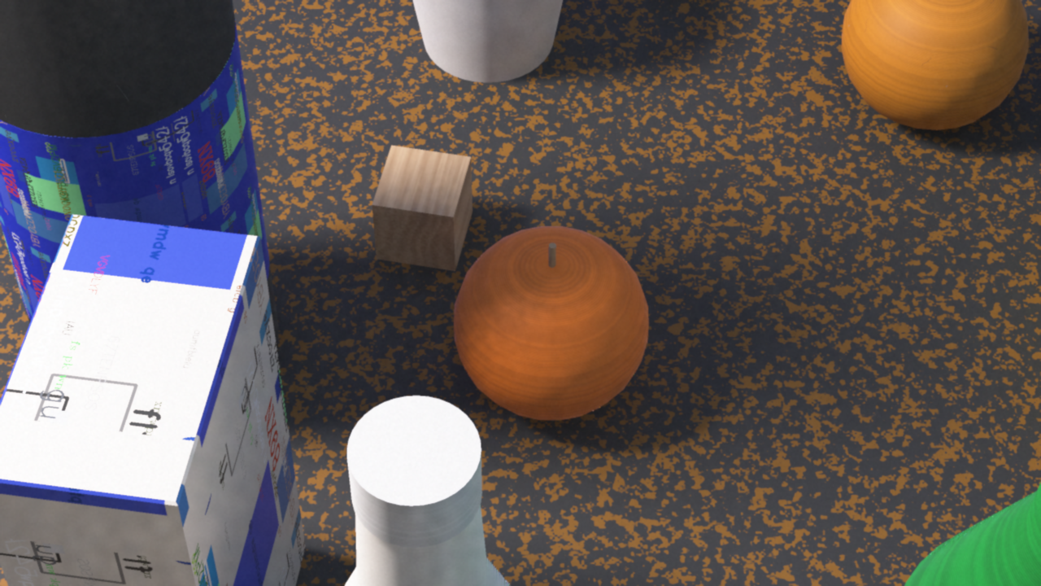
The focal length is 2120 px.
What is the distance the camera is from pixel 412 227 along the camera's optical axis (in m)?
0.794

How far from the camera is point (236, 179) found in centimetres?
69.5

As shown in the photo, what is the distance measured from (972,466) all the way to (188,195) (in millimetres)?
292

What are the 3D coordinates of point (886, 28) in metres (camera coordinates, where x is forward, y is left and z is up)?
(0.814, -0.141, 0.101)

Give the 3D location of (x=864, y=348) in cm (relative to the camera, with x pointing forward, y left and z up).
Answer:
(78.5, -12.8, -2.1)

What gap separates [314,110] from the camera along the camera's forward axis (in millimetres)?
864

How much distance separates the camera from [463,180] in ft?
2.615

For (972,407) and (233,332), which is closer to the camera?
(233,332)

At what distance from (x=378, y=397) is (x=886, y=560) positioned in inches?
7.49

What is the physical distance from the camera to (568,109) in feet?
2.834

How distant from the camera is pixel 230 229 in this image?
704 mm

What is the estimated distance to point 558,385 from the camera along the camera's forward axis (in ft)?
2.379

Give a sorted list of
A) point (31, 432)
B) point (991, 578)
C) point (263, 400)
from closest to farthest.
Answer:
point (991, 578)
point (31, 432)
point (263, 400)

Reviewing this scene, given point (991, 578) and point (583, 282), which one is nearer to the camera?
point (991, 578)

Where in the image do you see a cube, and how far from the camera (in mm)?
(423,207), 788 mm

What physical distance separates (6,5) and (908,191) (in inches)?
15.05

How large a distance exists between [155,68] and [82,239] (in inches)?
2.38

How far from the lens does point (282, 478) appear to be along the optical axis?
0.676 m
